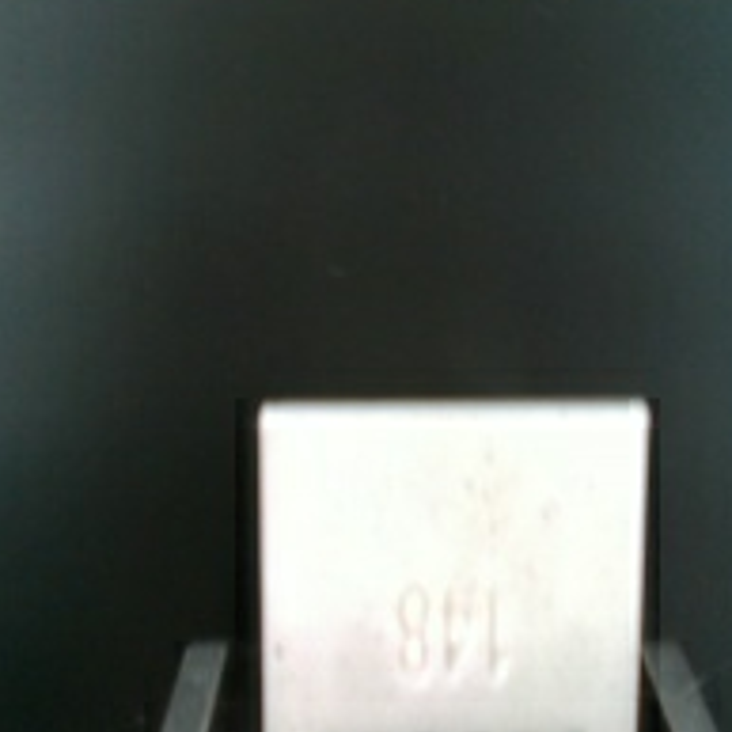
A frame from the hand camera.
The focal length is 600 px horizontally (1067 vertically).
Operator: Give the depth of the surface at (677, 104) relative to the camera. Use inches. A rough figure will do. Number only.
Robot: 4
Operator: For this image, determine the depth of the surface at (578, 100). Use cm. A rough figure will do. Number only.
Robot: 9
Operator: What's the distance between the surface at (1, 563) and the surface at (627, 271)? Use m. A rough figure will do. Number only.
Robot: 0.10
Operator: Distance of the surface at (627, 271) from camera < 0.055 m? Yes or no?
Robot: no
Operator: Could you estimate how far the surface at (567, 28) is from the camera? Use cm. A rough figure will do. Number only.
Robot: 9
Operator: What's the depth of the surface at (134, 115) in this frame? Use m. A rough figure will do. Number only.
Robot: 0.08
